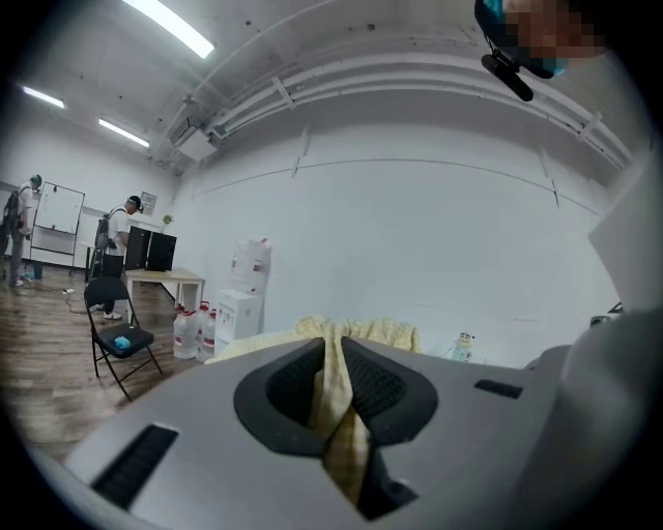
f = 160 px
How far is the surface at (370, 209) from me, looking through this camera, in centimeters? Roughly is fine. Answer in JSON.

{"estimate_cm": 113}

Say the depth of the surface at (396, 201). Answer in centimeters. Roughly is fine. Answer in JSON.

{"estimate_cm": 107}

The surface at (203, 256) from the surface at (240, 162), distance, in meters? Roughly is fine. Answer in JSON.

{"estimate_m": 1.49}

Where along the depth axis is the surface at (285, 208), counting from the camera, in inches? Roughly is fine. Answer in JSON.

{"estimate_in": 56}

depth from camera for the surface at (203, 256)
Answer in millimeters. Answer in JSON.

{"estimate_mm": 1920}

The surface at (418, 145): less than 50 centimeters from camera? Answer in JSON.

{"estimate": false}

